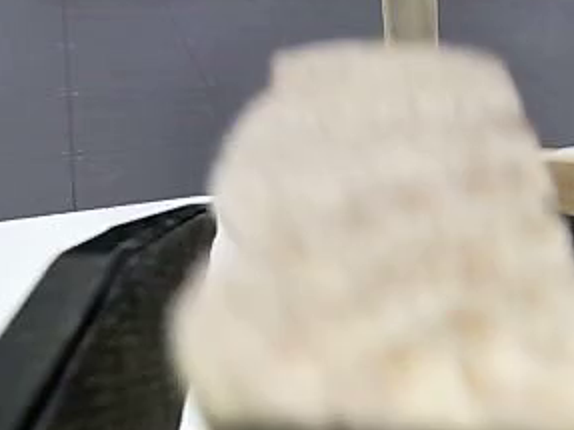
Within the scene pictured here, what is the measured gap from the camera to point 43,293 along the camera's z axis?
7.3 cm

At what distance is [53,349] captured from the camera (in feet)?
0.212

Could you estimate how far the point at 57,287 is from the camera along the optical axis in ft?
0.240

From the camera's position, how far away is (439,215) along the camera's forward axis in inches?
2.62

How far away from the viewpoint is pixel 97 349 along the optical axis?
0.218 feet
